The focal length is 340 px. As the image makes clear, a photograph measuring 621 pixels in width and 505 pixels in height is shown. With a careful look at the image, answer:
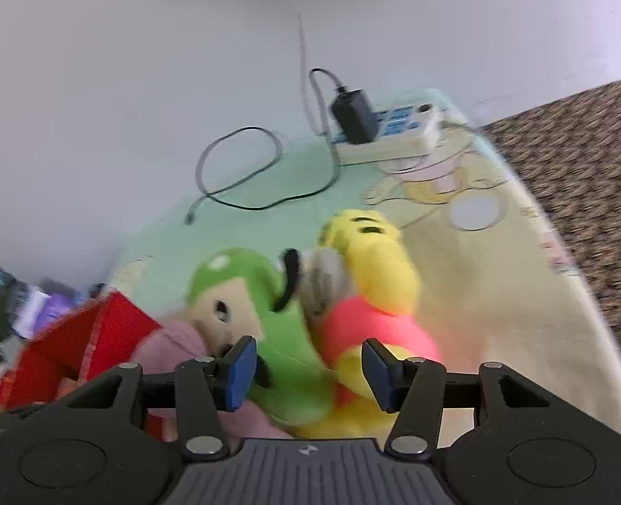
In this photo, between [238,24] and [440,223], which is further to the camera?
[238,24]

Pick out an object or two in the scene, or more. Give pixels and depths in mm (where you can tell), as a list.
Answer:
- bee plush [376, 320]: 205 mm
- green plush [282, 367]: 195 mm
- red box [90, 343]

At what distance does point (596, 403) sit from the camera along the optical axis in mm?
153

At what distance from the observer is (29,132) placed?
22.06 inches

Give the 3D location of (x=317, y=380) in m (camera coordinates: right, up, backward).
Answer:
(0.004, -0.077, -0.200)

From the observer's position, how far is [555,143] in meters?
0.47

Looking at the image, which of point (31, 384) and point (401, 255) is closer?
point (401, 255)

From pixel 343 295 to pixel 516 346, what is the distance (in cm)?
13.3

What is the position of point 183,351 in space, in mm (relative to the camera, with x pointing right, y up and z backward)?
(-76, -59, -194)

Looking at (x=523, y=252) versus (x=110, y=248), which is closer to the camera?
(x=523, y=252)

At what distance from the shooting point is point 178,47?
0.48 m

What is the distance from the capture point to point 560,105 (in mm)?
509

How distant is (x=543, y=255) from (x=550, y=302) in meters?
0.05

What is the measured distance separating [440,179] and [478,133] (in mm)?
98

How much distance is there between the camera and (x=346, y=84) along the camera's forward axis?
53.7 centimetres

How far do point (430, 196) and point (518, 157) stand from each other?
0.28 m

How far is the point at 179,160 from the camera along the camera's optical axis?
2.110 feet

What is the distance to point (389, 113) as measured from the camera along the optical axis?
0.45 metres
